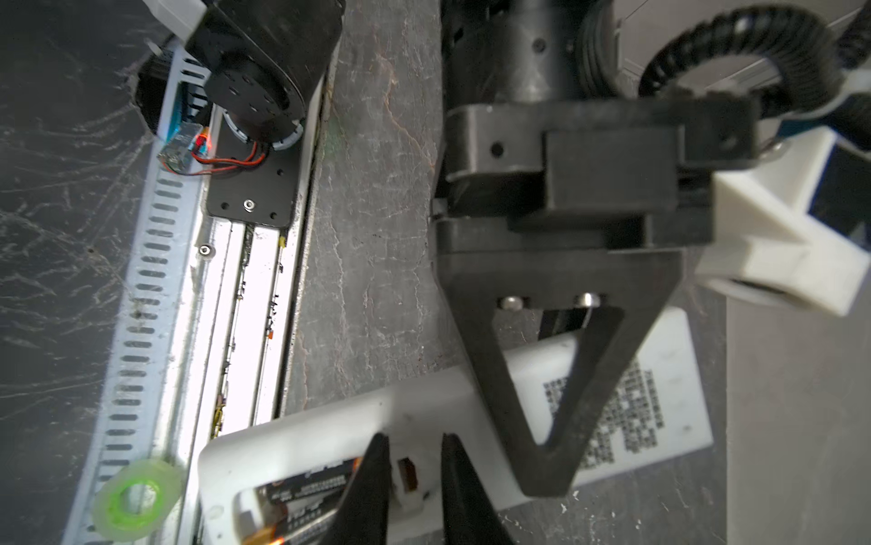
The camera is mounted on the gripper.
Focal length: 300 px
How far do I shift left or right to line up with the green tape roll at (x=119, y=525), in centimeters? left: 22.1
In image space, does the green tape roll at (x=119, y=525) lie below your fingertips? yes
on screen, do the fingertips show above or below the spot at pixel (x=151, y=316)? below
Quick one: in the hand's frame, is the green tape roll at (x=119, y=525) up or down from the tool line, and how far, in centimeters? down: 17.3
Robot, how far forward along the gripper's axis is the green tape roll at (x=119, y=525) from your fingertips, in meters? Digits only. 0.065
